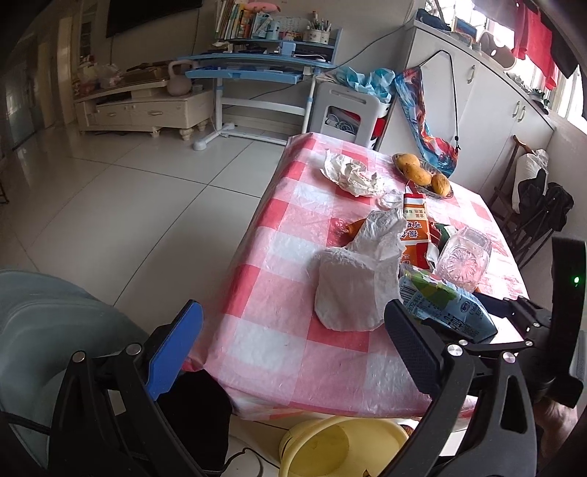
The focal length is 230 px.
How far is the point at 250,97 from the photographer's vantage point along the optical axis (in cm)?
131.0

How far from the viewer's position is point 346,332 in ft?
0.600

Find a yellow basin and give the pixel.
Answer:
[340,445]

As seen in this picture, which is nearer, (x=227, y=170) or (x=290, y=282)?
(x=290, y=282)

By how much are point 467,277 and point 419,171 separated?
25.3 cm

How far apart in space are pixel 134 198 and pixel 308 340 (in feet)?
3.486

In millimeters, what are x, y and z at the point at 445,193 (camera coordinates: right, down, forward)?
(313, -93, 377)

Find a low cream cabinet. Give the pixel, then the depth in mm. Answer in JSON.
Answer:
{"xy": [147, 110], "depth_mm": 1128}

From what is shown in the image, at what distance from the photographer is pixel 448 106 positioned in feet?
2.789

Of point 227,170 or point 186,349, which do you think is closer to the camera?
point 186,349

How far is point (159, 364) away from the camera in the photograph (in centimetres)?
6.2

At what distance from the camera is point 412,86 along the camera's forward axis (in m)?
0.841

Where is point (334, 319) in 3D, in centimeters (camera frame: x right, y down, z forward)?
(3.6, 7.0, 18.5)

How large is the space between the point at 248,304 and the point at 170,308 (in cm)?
53.2

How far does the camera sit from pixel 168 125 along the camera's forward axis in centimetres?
119.7

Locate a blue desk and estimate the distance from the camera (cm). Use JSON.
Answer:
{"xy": [256, 68], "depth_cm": 80.5}

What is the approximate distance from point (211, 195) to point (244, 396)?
91.3cm

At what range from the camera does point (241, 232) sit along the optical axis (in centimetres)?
83.0

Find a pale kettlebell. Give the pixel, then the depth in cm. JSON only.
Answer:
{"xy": [179, 79], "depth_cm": 100.1}

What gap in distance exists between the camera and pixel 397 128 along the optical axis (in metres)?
1.051

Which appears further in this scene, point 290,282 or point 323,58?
point 323,58
